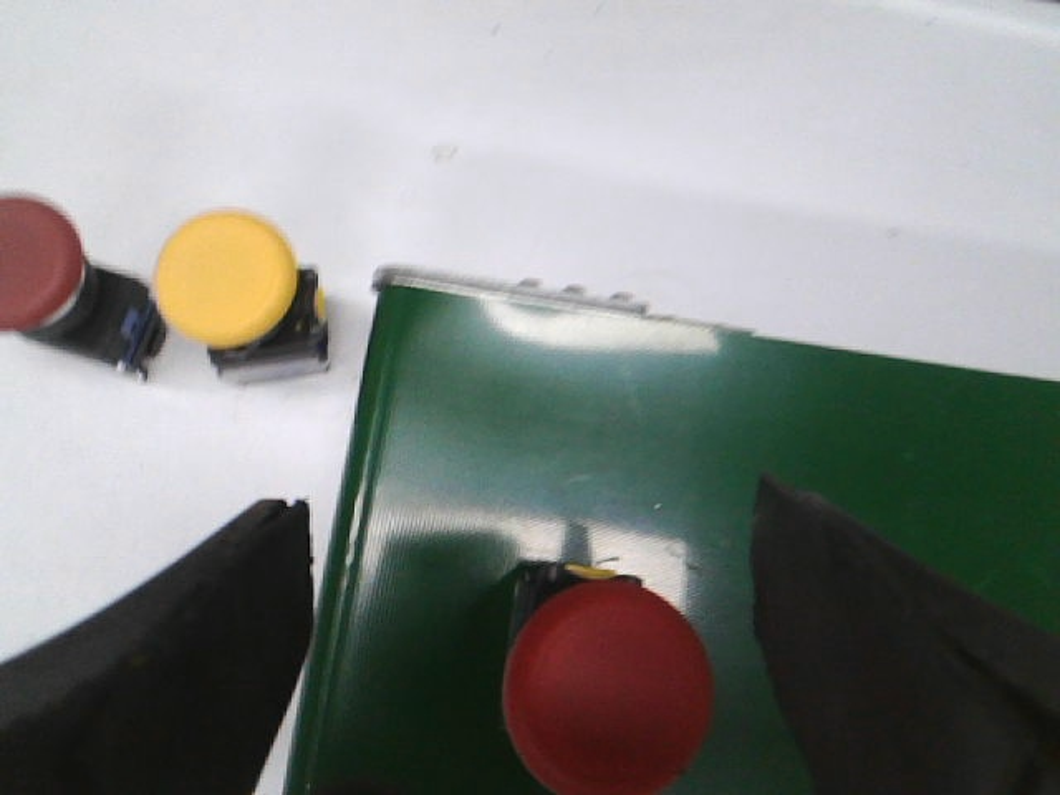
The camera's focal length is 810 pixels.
**Question:** If the red button at pixel column 608, row 679 gets picked up only if it is not farther from the camera than the yellow button at pixel column 226, row 277, does the red button at pixel column 608, row 679 get picked up?
**Answer:** yes

**Question:** Suppose someone mistakenly exchanged the positions of the red button at pixel column 608, row 679 and the yellow button at pixel column 226, row 277. Would the red button at pixel column 608, row 679 end up on the left or right of the yellow button at pixel column 226, row 277 from this camera's view?
**Answer:** left

**Question:** If the red button at pixel column 608, row 679 and the yellow button at pixel column 226, row 277 swapped places, would the red button at pixel column 608, row 679 end up farther from the camera than it is now?
**Answer:** yes

**Question:** Turn the picture a quarter turn counterclockwise: would the red button at pixel column 608, row 679 be below or above the yellow button at pixel column 226, row 277?
**Answer:** above

